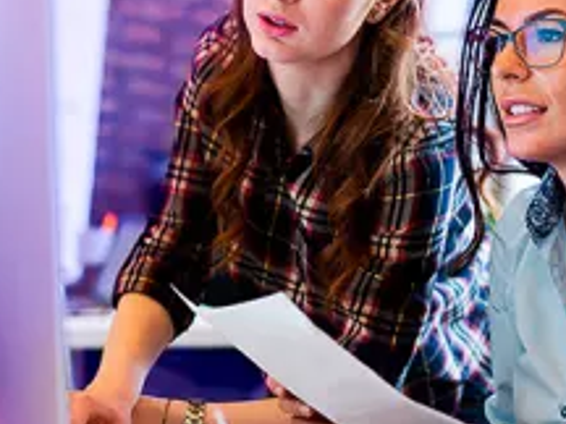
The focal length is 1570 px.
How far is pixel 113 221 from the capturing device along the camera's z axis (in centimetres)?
507

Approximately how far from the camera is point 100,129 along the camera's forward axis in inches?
210

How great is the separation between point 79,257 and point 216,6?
1027 mm

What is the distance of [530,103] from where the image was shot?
1.55 m

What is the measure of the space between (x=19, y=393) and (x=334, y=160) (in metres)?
0.92

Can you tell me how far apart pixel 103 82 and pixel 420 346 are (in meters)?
3.62

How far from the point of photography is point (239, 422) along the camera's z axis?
1.77 m

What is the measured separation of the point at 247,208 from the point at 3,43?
103cm

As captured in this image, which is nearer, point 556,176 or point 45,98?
point 45,98

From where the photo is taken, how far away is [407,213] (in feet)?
5.88

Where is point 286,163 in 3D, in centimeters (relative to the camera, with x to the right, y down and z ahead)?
(1, -6, 193)

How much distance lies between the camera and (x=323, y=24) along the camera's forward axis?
1768mm

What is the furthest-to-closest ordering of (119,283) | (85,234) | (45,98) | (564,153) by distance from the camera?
(85,234)
(119,283)
(564,153)
(45,98)

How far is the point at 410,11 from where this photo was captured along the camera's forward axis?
1905 mm

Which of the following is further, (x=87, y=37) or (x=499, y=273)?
(x=87, y=37)

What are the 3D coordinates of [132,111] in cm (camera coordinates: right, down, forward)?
(-51, -34, 536)

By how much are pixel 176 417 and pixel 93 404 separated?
16 cm

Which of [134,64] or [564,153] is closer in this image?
[564,153]

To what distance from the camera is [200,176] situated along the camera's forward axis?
6.50 feet

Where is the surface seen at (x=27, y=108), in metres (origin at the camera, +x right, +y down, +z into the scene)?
(-0.14, -0.06, 0.88)

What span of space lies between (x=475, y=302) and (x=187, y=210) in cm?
38

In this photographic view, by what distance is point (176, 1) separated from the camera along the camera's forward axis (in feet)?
17.6

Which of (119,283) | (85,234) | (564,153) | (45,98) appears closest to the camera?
(45,98)
